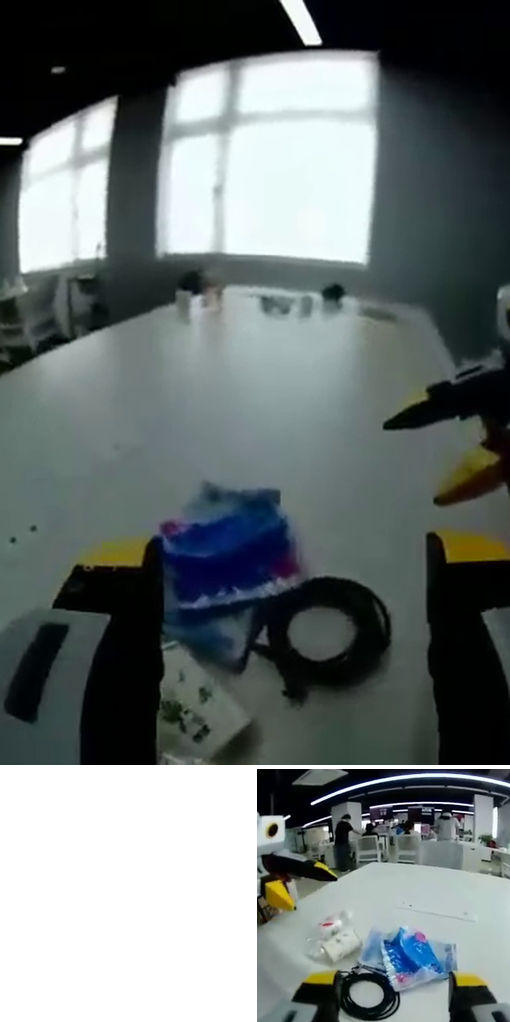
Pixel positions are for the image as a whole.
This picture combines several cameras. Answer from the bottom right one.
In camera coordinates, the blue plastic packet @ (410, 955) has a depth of 27.5 cm.
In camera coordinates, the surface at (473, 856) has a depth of 253.4 cm.
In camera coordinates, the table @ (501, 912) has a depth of 43.8 cm.
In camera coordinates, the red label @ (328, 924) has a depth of 37.2 cm.
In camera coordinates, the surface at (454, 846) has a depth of 116.9 cm.
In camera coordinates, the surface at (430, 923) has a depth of 42.8 cm.
